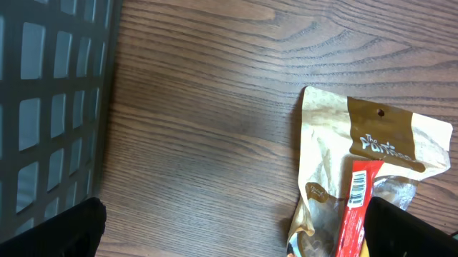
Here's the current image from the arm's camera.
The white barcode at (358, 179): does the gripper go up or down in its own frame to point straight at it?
down
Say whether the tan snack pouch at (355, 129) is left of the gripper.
No.
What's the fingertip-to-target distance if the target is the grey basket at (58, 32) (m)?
0.134
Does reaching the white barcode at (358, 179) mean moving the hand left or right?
right
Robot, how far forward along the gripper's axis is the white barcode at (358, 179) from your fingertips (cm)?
8.8
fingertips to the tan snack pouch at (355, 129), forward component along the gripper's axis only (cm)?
12.3
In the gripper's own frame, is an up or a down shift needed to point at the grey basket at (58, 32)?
up
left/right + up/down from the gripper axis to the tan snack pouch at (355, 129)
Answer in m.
right by 0.117 / down by 0.022
